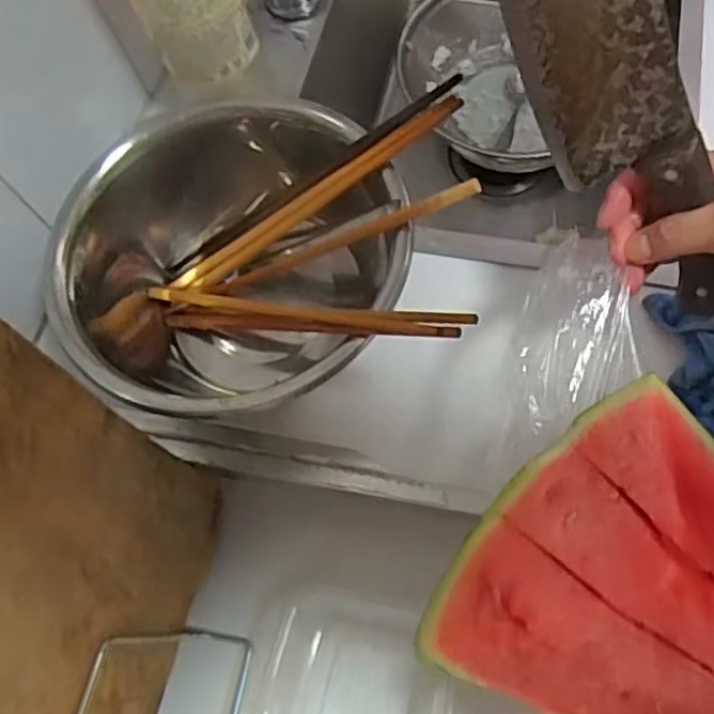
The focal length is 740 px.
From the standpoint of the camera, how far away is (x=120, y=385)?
43.3 centimetres

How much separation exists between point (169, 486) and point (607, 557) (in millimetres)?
284

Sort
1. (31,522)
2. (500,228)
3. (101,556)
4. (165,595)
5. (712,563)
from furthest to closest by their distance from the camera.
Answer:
(500,228)
(165,595)
(101,556)
(31,522)
(712,563)

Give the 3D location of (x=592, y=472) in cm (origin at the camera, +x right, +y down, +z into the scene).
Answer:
(10.7, 5.1, 32.6)

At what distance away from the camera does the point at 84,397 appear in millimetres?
373

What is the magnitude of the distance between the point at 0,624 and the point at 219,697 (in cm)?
21.5

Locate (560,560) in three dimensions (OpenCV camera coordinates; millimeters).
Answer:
(87, 84, 309)

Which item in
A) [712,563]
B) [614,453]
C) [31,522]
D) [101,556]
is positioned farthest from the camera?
[101,556]

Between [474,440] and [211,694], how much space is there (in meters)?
0.250

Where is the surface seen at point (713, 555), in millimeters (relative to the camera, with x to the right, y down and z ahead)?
(140, 77, 277)

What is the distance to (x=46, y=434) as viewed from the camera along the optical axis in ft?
1.170

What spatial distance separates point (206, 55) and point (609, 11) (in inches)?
12.61

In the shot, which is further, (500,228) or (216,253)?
(500,228)

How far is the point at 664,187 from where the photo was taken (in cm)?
35.3

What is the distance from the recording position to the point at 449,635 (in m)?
0.330

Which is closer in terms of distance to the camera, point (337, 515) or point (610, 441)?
point (610, 441)

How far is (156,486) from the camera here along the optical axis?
464mm

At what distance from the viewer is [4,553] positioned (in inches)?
14.13

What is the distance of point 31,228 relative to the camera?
0.527m

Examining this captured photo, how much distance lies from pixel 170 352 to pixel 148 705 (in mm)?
220

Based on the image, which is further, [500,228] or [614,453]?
[500,228]

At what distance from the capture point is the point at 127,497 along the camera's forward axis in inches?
17.24

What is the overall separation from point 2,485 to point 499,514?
21.5 cm
